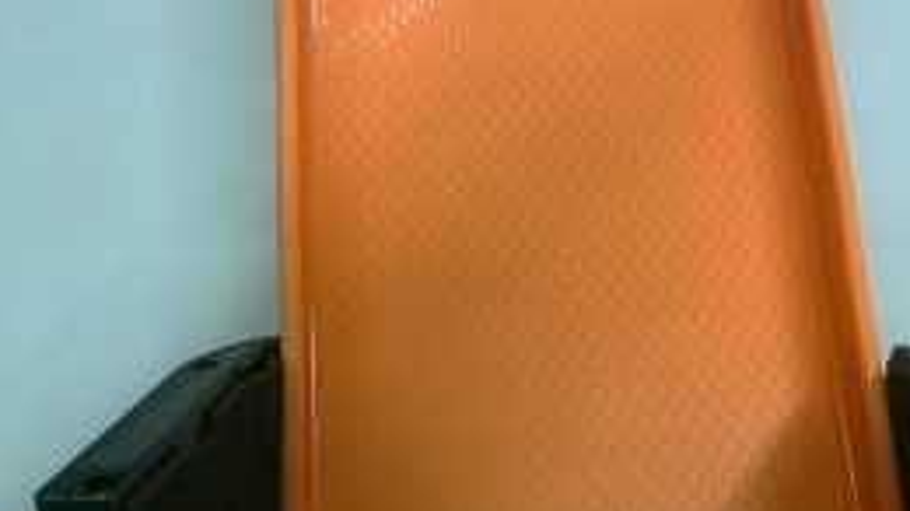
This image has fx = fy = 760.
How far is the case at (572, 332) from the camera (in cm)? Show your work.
Real size ≈ 7.0 cm
Edges: (285, 336), (873, 329)
Size in pixels = √((873 − 285)² + (336 − 329)²) = 588 px
Distance = focal length × real size / size in pixels = 760 × 7.0 / 588 = 9.0 cm
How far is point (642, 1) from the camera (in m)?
0.103
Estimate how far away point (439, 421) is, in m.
0.093
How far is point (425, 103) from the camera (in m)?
0.101
